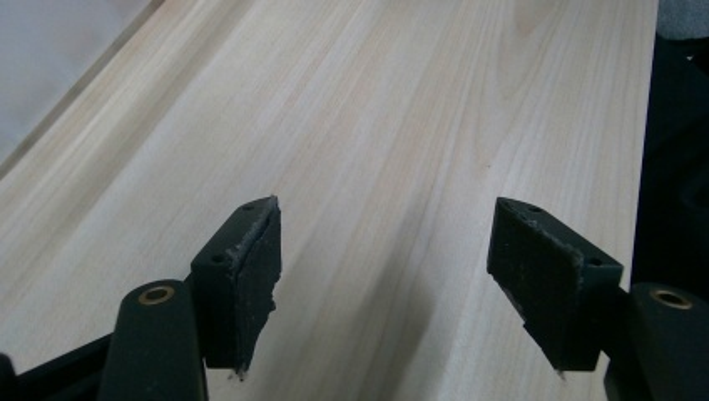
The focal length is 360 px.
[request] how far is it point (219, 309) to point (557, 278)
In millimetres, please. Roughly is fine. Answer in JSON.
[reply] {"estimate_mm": 66}
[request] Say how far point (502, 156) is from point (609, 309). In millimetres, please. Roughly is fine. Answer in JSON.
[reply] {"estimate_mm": 97}
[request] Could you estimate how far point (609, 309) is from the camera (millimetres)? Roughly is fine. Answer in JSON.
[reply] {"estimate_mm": 67}
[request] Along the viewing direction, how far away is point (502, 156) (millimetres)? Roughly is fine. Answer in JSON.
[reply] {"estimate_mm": 154}
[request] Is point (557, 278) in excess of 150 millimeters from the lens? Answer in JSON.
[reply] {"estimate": false}
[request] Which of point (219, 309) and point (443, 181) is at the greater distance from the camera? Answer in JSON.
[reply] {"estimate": "point (443, 181)"}
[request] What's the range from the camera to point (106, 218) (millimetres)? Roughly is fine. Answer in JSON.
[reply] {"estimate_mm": 121}
